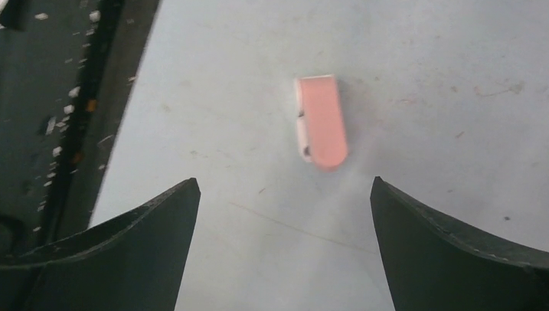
(1) What's the depth of point (111, 230) in this frame?
A) 2 centimeters B) 9 centimeters C) 5 centimeters
Solution: B
(2) Which has the larger depth value, point (132, 54) or point (419, 181)?
A) point (419, 181) B) point (132, 54)
Solution: A
(3) I want to know how far point (466, 87) is from point (132, 54).
A) 25 centimeters B) 57 centimeters C) 38 centimeters D) 86 centimeters
Solution: A
(4) Point (409, 303) or point (472, 282), which one's closer?
A) point (472, 282) B) point (409, 303)
Solution: A
